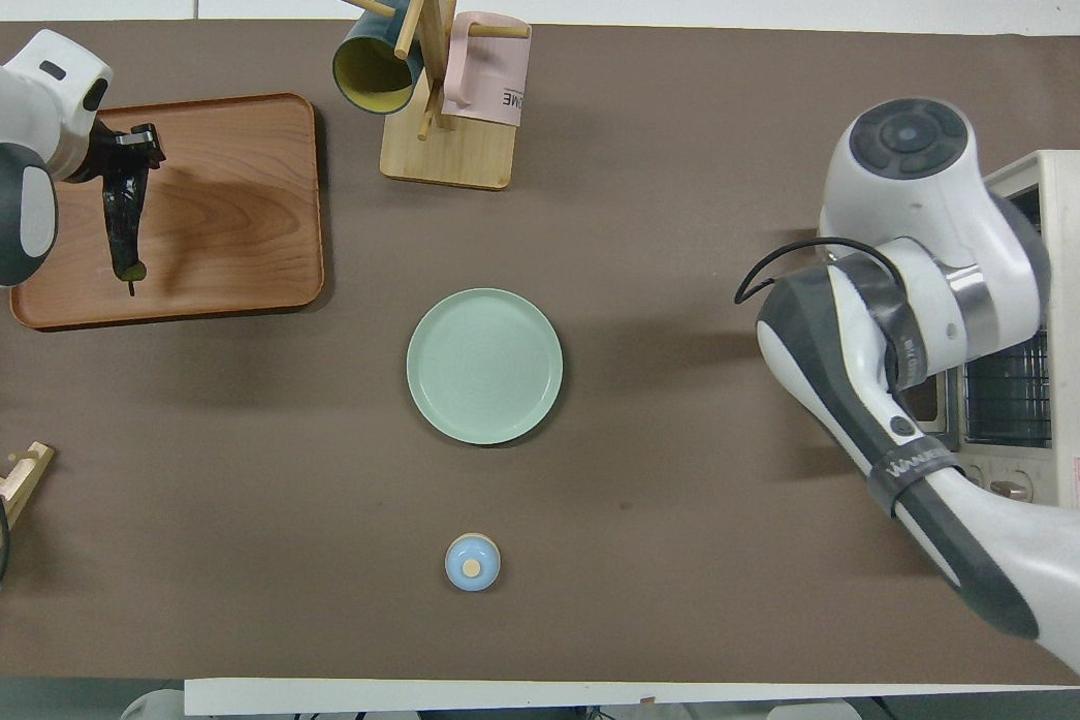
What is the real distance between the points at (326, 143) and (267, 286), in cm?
19.4
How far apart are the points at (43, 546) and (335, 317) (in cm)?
43.0
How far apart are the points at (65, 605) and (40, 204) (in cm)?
50.7
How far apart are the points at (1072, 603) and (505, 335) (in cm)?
59.0
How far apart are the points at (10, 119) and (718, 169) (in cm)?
72.8
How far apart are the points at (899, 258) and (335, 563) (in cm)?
66.7
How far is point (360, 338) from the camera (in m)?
0.852
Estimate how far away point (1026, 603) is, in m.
0.359
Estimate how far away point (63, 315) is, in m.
0.847
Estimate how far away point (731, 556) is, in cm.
83.8
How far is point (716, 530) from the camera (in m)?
0.838
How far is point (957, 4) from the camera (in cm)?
89.4
